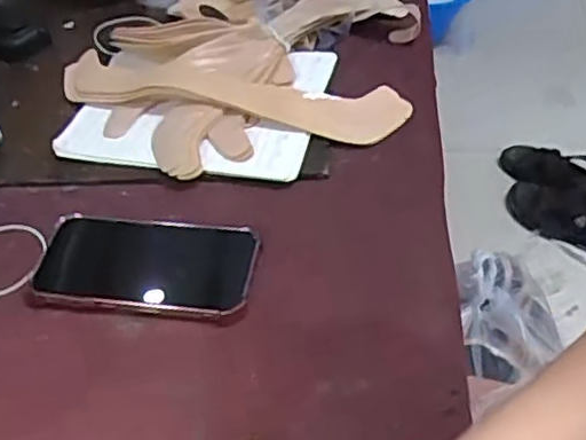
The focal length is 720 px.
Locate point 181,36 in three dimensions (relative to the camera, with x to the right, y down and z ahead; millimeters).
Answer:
(-97, -160, 626)

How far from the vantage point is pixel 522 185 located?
1459 millimetres

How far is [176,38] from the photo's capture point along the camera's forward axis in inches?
24.65

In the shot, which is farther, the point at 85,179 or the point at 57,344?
the point at 85,179

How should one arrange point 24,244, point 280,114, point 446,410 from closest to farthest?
point 446,410 < point 24,244 < point 280,114

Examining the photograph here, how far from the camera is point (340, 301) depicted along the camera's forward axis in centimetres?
46.2

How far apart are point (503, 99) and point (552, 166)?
59.2 centimetres

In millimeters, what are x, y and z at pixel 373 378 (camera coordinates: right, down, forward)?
(48, 93, 427)

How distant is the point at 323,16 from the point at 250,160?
0.18 m

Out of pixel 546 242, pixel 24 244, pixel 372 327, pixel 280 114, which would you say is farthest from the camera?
pixel 546 242

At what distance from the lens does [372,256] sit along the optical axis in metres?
0.49

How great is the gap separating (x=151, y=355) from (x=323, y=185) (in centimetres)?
18.3

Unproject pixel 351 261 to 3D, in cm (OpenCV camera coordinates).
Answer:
(4.0, 2.8, 48.6)

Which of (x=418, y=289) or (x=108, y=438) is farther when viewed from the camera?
(x=418, y=289)

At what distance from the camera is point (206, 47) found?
61.5cm

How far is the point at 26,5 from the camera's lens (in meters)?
0.75

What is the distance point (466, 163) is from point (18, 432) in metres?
1.44

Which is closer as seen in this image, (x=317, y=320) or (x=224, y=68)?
(x=317, y=320)

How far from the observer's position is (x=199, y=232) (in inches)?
19.76

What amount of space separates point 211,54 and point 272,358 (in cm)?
29.1

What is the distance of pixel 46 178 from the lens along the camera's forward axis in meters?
0.56

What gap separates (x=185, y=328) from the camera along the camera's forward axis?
0.46 m

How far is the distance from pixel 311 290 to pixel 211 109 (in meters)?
0.19
